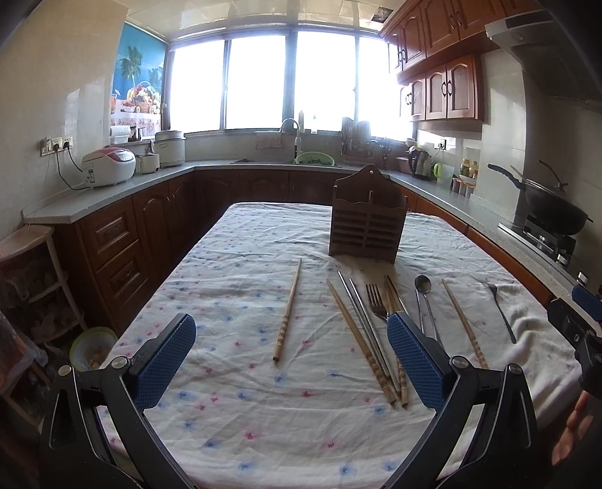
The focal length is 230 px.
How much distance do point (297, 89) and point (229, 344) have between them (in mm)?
2357

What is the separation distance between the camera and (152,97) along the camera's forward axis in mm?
1669

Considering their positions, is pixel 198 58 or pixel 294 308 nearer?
pixel 294 308

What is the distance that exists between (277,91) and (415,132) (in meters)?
1.47

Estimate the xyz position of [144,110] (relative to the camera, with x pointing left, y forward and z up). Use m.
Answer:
(1.394, 1.622, 1.312)

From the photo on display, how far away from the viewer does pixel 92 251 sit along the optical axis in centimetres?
68.2

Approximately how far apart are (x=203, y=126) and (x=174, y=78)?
74.8 centimetres

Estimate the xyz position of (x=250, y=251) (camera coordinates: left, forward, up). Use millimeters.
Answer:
(80, 467, -9)

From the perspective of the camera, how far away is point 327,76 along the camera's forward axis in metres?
1.83

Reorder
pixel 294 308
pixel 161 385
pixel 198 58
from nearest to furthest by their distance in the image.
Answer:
1. pixel 161 385
2. pixel 294 308
3. pixel 198 58

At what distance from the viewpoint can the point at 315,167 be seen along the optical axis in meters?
1.51

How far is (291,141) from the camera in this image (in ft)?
6.34

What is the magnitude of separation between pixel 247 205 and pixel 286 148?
55.36 inches

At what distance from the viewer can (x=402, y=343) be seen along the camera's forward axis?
9.0 centimetres

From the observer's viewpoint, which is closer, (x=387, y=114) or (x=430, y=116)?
(x=430, y=116)

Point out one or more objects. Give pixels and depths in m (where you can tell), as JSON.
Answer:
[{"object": "sink", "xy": [266, 163], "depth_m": 1.583}, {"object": "white flowered cloth", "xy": [233, 286], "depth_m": 0.357}, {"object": "spoon", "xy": [424, 297], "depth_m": 0.339}, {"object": "wooden utensil holder", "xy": [367, 222], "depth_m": 0.427}, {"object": "small fork", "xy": [500, 312]}, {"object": "stove", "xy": [547, 240]}]

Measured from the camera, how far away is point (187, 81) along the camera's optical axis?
1.86m

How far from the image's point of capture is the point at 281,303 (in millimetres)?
326
